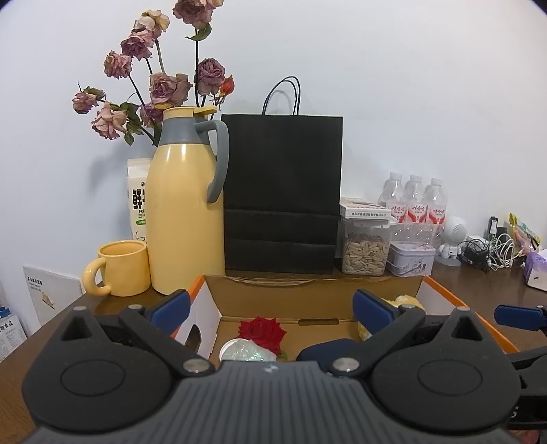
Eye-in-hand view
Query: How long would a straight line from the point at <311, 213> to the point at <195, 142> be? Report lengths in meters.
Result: About 0.262 meters.
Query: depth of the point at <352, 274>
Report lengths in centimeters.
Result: About 52.2 centimeters.
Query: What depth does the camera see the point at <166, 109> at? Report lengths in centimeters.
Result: About 36.1 centimeters.
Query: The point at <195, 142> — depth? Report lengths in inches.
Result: About 14.7 inches.
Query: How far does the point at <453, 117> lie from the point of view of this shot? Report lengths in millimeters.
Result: About 541 millimeters.
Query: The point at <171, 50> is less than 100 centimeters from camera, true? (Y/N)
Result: Y.
